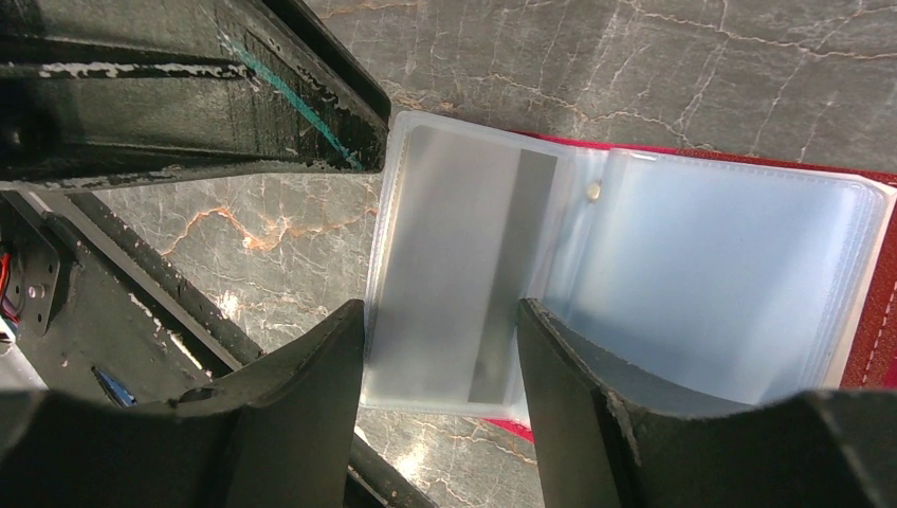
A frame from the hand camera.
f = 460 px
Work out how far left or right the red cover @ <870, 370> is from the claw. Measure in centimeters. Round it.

right 10 centimeters

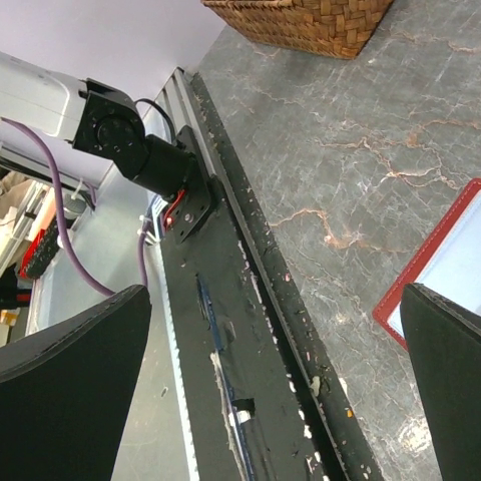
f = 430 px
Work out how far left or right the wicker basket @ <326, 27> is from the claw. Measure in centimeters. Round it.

right 4 centimeters

